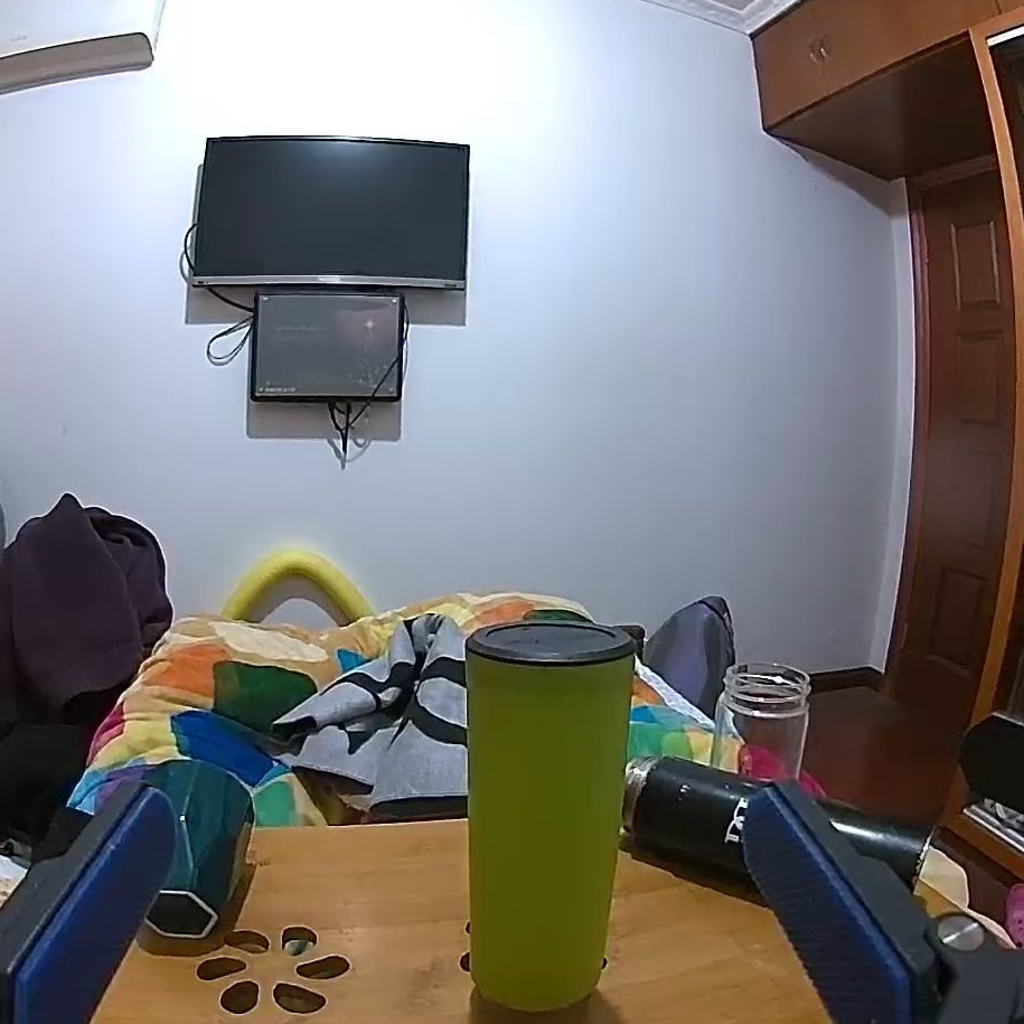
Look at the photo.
Q: how wide the lime green cup is?
A: Approximately 5.9 cm
Q: Please give distance of the lime green cup at x=551, y=687 from the colourful quilt at x=215, y=682.
A: Approximately 76.0 cm
Q: Which is closer: the colourful quilt, the lime green cup?
A: The lime green cup
